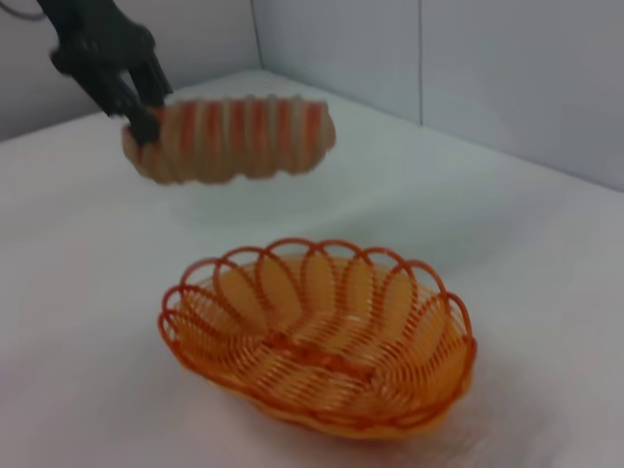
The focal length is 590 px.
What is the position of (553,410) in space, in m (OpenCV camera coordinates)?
(0.122, 0.091, 0.309)

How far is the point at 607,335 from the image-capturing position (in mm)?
351

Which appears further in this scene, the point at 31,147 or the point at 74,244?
the point at 31,147

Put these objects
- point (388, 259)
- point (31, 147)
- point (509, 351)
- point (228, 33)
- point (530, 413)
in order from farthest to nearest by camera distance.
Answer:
point (228, 33) → point (31, 147) → point (388, 259) → point (509, 351) → point (530, 413)

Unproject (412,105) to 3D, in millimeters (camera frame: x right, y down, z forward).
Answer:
(106, -146, 665)

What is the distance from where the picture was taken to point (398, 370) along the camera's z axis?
33.8cm

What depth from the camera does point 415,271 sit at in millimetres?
428

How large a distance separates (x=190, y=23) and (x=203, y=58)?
0.179ft

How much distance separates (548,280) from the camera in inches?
15.82

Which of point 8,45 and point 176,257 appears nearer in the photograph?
point 176,257

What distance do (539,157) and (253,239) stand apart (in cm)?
27.1

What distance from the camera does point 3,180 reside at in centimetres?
67.5

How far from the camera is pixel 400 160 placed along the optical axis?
593 millimetres

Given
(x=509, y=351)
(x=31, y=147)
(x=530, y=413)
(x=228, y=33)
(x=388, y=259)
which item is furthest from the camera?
(x=228, y=33)

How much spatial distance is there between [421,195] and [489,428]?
0.848 feet

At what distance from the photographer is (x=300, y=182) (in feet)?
1.894

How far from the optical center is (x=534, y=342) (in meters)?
0.353

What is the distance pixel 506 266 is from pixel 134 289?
277 millimetres

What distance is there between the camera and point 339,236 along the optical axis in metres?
0.484

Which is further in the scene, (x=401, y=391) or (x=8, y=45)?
(x=8, y=45)

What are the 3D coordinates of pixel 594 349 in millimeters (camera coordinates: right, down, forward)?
(159, 66, 343)

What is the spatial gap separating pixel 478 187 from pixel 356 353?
0.236 meters

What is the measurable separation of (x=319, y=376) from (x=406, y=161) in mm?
302
